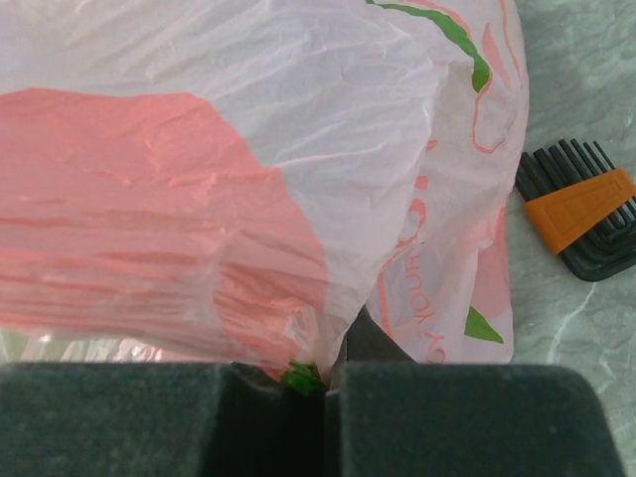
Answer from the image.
For this image, is the surface at <601, 220> less than 300 millimetres away from the camera? Yes
If I'm looking through this camera, how far away is the surface at <576, 287>, in millimetres? 219 millimetres or so.
How distant is the surface at <553, 130> from the surface at <601, 220>, in millimetres? I'd say 56 millimetres.
